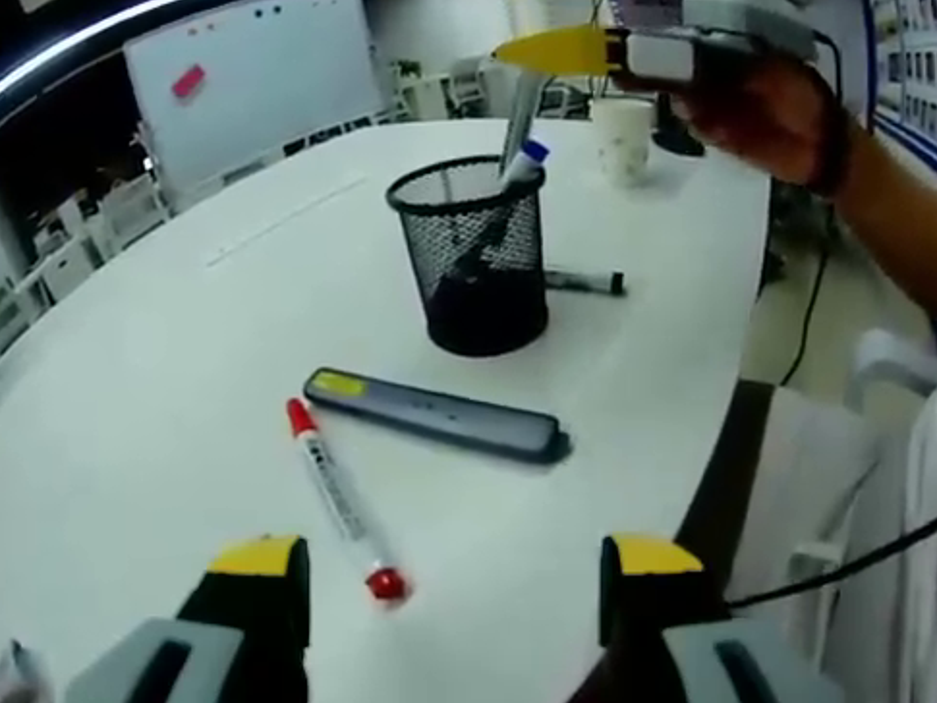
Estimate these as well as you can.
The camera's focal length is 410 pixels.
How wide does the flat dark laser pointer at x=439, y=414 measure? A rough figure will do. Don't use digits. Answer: One inch.
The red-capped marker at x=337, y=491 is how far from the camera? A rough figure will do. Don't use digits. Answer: Seven inches.
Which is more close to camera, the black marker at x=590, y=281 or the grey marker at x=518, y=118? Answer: The grey marker.
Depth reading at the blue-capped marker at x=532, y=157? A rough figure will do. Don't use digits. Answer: Eight inches.
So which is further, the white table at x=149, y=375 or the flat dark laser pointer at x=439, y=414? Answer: The white table.
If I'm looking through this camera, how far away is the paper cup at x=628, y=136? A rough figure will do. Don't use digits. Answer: Fifteen inches.
